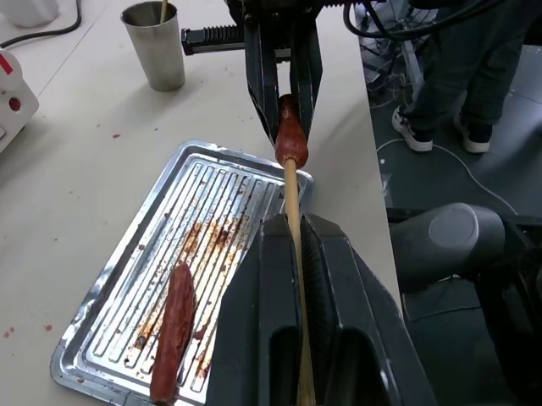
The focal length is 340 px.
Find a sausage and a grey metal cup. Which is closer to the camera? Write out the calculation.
Sausage: pixel (175, 331), depth ≈ 23.6 cm
Grey metal cup: pixel (155, 40), depth ≈ 37.9 cm
Compare the depths: 23.6 < 37.9
Closer to the camera: sausage
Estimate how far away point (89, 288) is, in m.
0.27
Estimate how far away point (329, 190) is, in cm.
31.9
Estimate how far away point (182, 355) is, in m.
0.23
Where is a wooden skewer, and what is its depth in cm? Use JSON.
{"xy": [306, 388], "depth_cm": 6.9}
